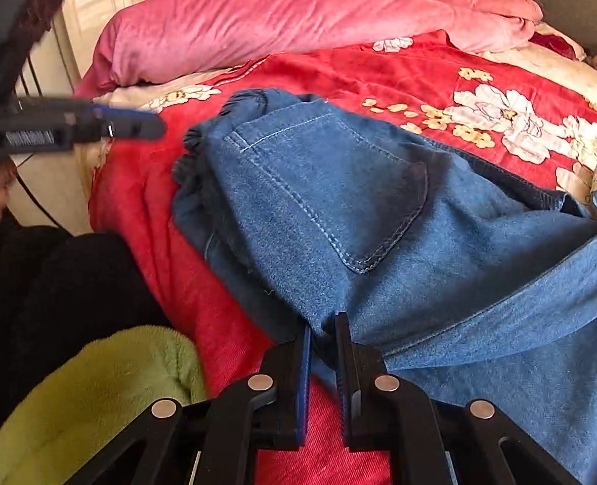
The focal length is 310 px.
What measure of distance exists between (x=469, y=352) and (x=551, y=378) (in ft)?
0.177

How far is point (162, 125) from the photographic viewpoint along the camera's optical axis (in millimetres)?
183

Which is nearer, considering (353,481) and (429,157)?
(353,481)

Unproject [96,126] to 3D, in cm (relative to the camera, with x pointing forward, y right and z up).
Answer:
(14.4, -11.9, 6.7)

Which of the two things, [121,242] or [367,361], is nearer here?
[367,361]

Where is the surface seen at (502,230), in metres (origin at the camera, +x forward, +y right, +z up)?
(0.141, 0.109, 0.007)

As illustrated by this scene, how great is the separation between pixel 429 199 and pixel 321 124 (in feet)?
0.297

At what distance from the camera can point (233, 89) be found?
0.410 m

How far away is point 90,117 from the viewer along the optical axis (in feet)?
0.448

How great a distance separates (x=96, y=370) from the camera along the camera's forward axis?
107 mm

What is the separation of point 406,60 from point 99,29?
6.733 feet

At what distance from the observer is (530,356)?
0.113 m

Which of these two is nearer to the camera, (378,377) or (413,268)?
(378,377)

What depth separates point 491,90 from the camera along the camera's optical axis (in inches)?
12.32

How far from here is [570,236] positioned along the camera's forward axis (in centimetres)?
12.8

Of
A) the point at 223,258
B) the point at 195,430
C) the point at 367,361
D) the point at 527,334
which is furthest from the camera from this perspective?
the point at 223,258

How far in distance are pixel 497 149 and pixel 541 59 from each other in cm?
96.0

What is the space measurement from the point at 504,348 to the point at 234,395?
11.9 cm

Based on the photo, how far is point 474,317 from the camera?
118 mm

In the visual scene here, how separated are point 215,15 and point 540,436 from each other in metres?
0.666

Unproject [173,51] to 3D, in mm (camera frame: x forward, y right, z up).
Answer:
(466, -238, 352)

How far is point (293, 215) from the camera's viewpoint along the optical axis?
14.0 cm

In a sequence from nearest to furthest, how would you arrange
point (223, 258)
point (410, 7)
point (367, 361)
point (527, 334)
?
point (367, 361)
point (527, 334)
point (223, 258)
point (410, 7)
